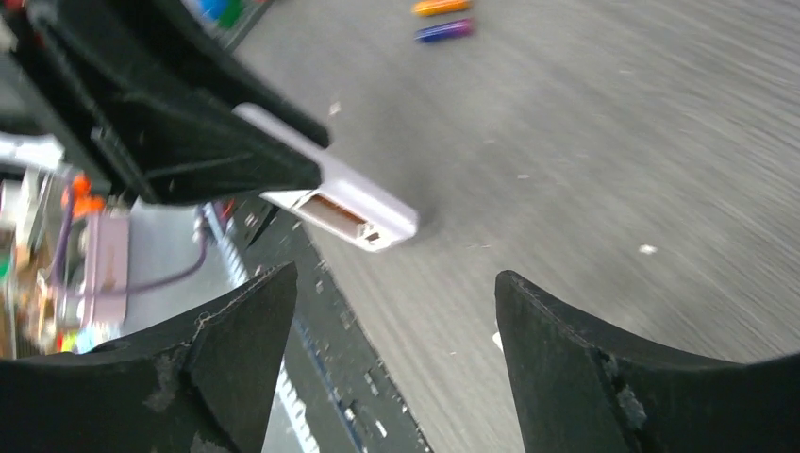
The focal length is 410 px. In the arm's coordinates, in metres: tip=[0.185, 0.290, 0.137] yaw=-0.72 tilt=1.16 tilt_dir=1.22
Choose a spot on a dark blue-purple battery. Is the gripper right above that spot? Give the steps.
Dark blue-purple battery: at (457, 28)
Spot straight below the gripper: (530, 279)
Error right in the image ≈ -0.039 m
Error up in the image ≈ 0.173 m
Image right, in the arm's axes = (cos(yaw), sin(yaw)) = (cos(-0.72), sin(-0.72)) = (0.752, -0.659)
Image up, in the arm's axes = (-sin(yaw), cos(yaw)) = (0.659, 0.752)
Move = error right · image right + error up · image up = -0.039 · (0.752, -0.659) + 0.173 · (0.659, 0.752) = (0.085, 0.156) m
New position = tip + move = (0.185, 0.290) + (0.085, 0.156) = (0.270, 0.446) m
Length of the move = √(0.085² + 0.156²) = 0.178 m
Lined up (within 0.02 m)? 0.178 ≥ 0.02, so no
